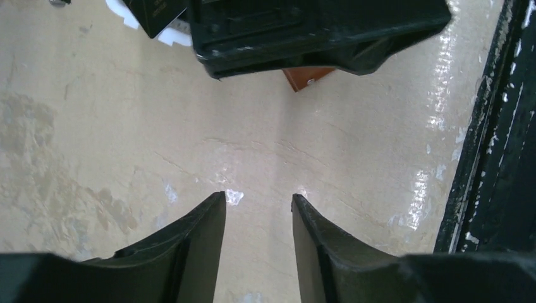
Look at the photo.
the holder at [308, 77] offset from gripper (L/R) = 4 cm to the right.
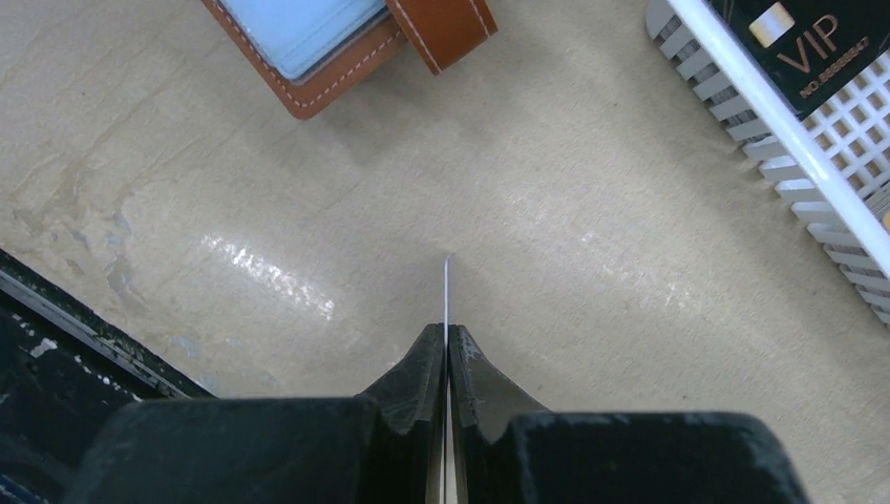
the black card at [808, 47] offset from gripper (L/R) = 11 cm to the right.
